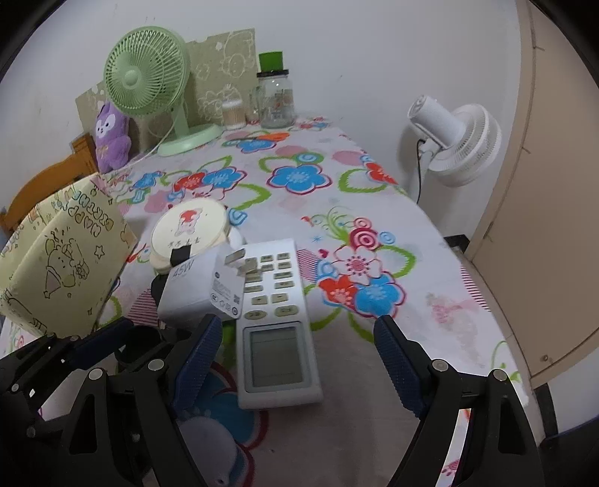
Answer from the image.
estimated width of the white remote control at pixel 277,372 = 4 cm
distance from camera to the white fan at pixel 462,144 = 43 cm
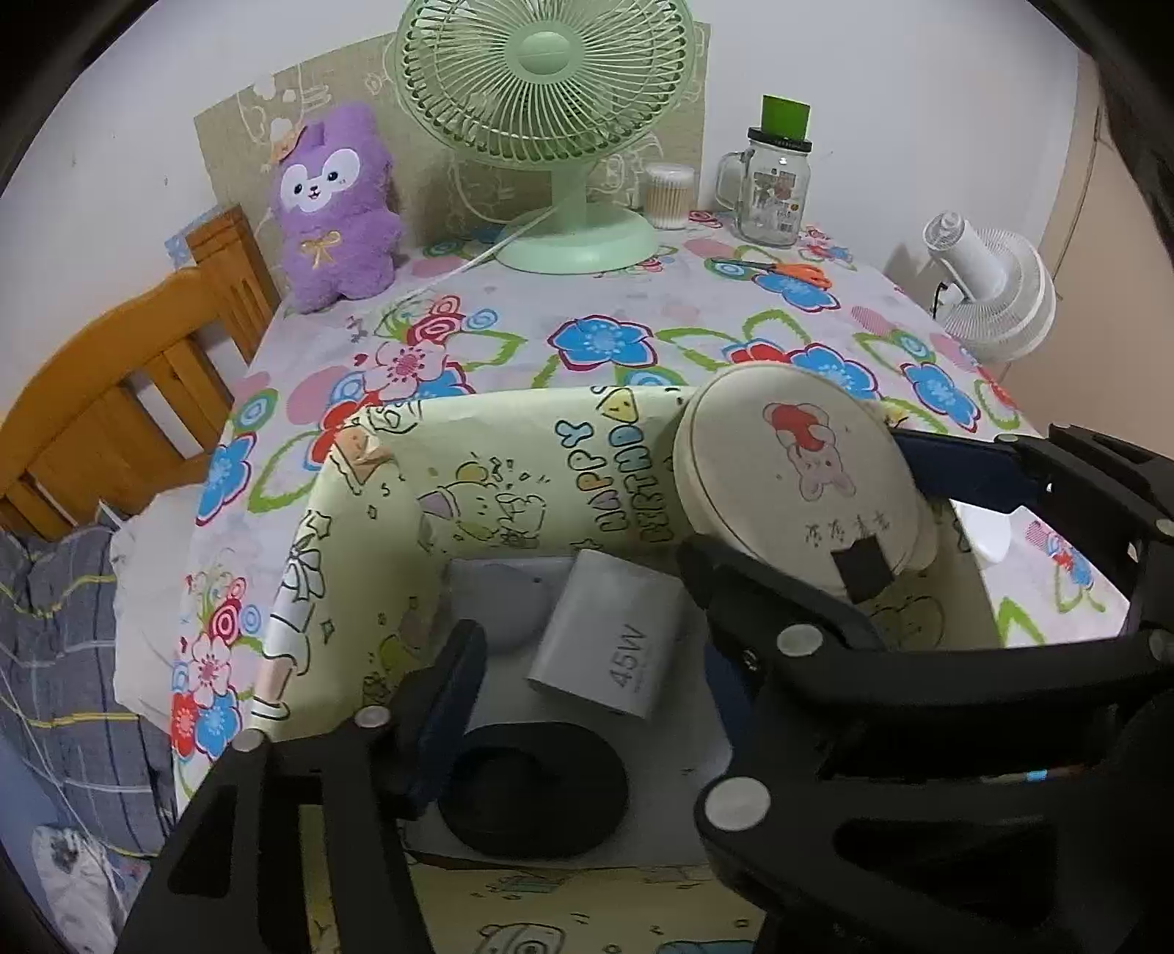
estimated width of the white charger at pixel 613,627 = 4 cm
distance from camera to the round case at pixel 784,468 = 11 cm
